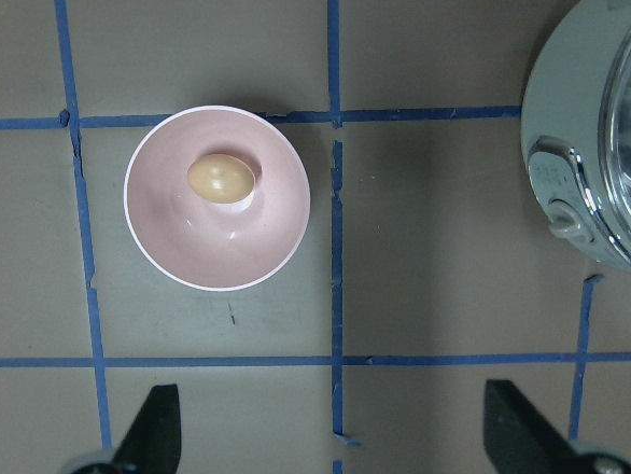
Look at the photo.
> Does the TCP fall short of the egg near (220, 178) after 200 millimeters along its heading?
Yes
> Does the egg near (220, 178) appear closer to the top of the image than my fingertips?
Yes.
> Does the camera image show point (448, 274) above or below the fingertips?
In the camera image, point (448, 274) is above the fingertips.
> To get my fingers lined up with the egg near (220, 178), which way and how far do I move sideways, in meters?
Roughly 0.071 meters left for the egg near (220, 178).
